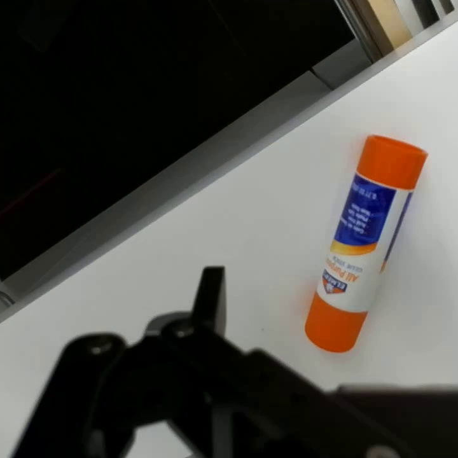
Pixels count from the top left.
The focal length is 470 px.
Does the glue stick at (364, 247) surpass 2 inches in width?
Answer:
no
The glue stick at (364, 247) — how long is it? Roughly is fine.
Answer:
about 4 inches
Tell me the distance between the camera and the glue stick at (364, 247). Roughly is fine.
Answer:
about 8 inches
